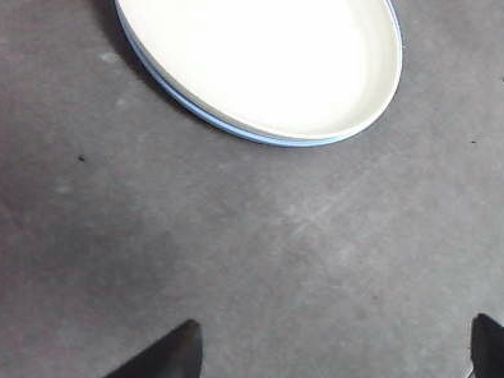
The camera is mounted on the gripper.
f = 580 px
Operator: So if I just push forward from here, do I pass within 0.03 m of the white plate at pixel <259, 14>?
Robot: no
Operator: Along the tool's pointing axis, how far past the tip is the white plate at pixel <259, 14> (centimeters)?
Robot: Something like 32.0 cm.
